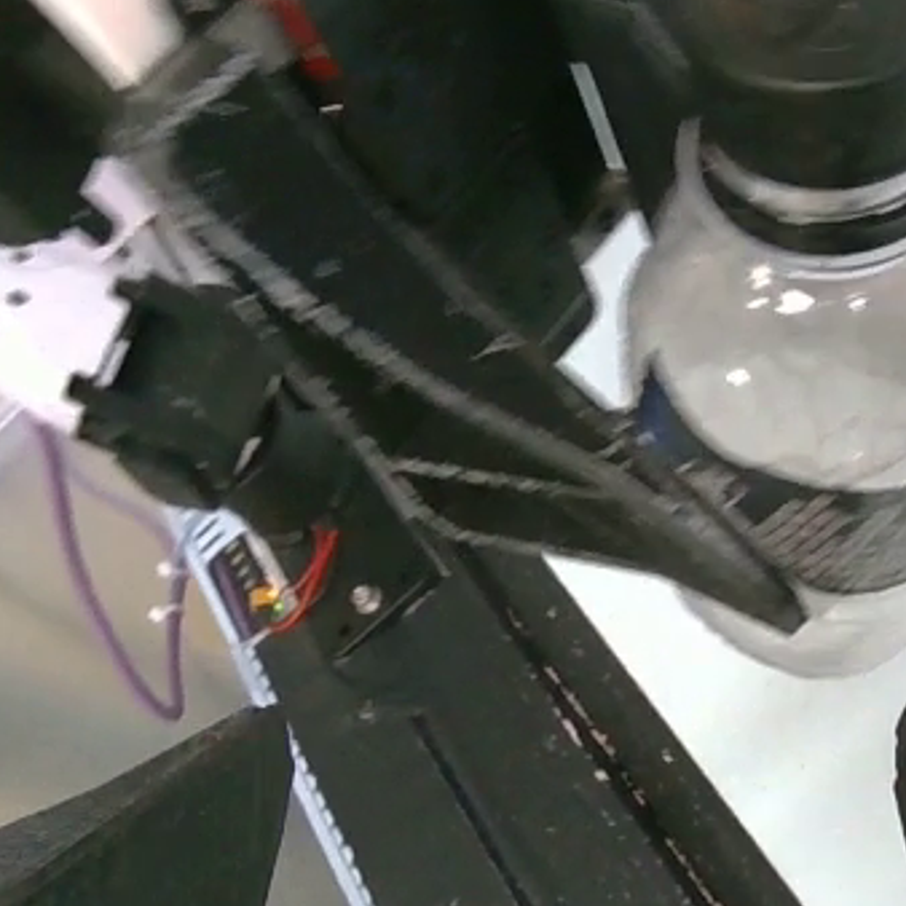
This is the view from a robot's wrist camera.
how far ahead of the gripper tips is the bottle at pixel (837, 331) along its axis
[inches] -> 0.7 inches
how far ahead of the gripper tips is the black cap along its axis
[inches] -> 0.5 inches
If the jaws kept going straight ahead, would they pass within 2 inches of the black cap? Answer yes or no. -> no
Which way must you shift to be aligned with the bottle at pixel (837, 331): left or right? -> right
